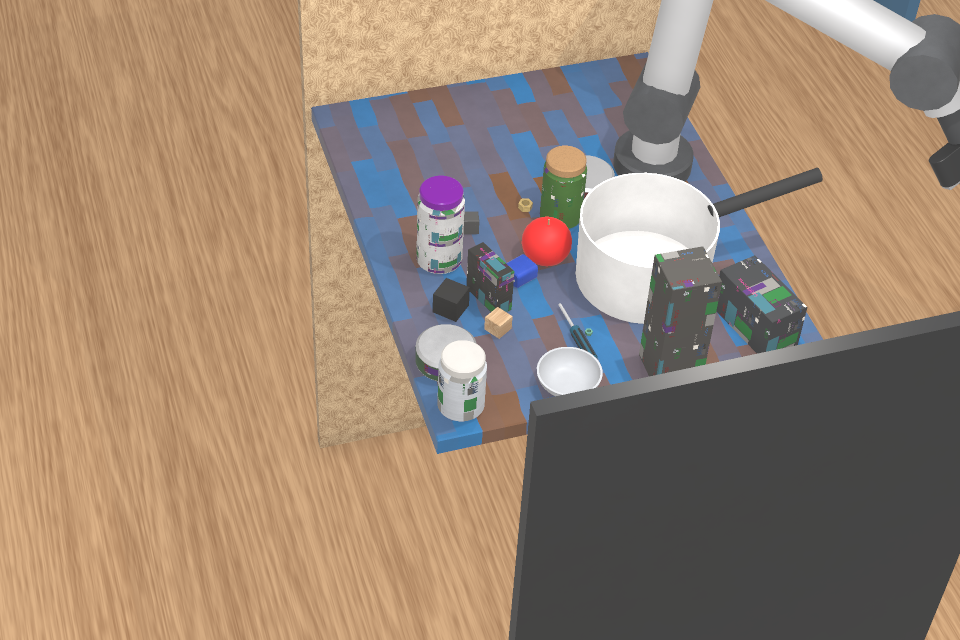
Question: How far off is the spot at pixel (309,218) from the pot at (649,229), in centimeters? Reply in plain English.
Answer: The spot at pixel (309,218) lies at a distance from the pot at (649,229) of about 66 cm.

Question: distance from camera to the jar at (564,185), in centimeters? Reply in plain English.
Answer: From the viewpoint of this photo, the jar at (564,185) is 250 cm away.

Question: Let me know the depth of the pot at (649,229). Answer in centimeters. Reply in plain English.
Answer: Measured from the camera, the pot at (649,229) is 257 cm away.

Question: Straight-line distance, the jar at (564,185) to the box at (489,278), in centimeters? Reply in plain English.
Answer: The jar at (564,185) and the box at (489,278) are 20 cm apart.

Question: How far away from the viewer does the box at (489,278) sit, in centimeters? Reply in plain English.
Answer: In this image, the depth of the box at (489,278) is roughly 240 cm.

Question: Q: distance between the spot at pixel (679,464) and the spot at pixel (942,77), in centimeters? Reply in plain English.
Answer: The straight-line distance between the spot at pixel (679,464) and the spot at pixel (942,77) is 81 cm.

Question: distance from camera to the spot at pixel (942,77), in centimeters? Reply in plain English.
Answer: From the lens, the spot at pixel (942,77) is about 235 cm away.

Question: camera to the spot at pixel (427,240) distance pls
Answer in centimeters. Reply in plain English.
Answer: The estimated depth of the spot at pixel (427,240) from the camera is 244 cm.

